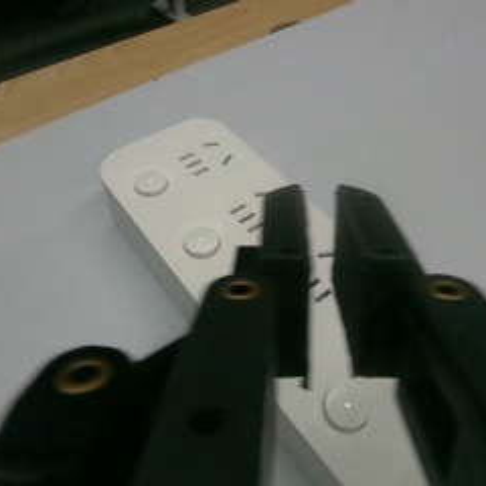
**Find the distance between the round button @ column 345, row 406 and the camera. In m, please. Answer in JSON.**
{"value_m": 0.137}

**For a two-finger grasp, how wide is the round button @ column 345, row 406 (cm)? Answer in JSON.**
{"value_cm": 1.4}

